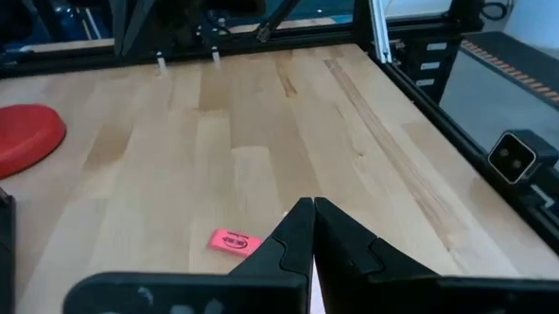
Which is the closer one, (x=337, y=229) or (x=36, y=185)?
(x=337, y=229)

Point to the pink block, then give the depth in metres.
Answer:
(235, 241), 0.288 metres

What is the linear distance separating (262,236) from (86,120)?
35.3 cm

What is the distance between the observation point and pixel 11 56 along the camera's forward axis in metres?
0.62

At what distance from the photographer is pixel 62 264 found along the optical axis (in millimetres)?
281

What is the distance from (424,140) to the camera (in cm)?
40.8

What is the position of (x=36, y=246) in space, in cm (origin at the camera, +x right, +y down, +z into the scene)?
(-23.9, 8.8, 29.6)

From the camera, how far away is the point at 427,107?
462 mm

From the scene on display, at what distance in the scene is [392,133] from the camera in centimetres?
42.1

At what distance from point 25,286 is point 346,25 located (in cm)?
69.8

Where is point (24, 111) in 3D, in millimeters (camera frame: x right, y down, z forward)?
(-368, -66, 435)

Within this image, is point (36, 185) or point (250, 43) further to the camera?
point (250, 43)

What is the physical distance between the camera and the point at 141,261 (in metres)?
0.28

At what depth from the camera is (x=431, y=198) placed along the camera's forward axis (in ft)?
1.08

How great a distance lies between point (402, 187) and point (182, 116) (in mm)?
326

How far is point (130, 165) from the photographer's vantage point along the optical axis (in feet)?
1.26

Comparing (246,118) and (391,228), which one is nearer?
(391,228)

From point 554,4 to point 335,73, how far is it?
3044 mm
